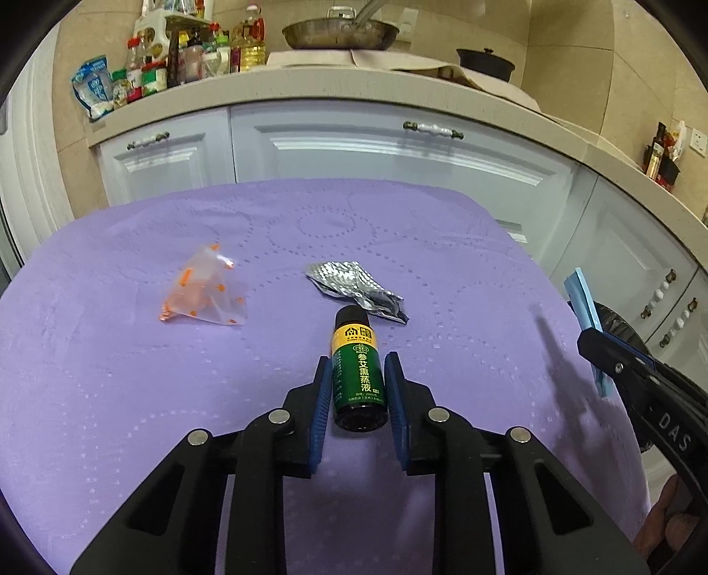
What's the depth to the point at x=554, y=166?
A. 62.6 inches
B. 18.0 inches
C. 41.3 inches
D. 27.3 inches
B
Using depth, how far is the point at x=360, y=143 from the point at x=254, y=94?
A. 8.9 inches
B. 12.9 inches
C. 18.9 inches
A
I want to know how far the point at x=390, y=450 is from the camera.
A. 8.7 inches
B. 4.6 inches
B
